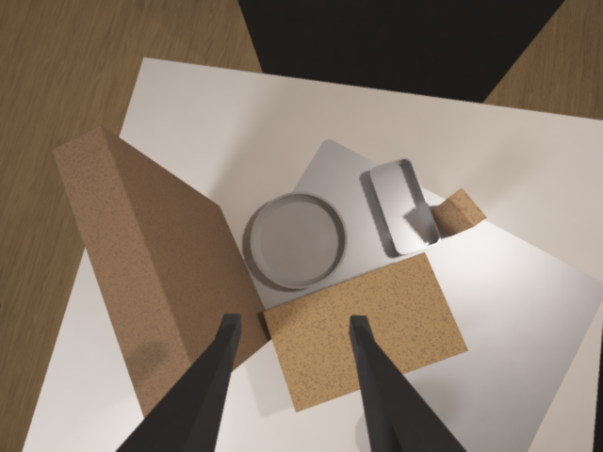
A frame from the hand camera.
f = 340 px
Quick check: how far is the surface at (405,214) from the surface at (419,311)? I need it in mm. 135 millimetres
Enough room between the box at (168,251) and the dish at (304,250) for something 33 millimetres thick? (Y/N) N
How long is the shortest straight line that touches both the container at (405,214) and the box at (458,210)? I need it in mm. 5 millimetres
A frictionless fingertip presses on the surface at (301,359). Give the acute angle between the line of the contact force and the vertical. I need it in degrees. 0 deg
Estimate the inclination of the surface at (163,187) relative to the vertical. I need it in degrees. 0 deg
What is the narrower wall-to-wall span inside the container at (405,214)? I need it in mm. 52 millimetres
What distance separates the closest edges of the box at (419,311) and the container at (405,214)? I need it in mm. 4 millimetres
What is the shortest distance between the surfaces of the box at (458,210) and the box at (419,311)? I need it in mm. 54 millimetres
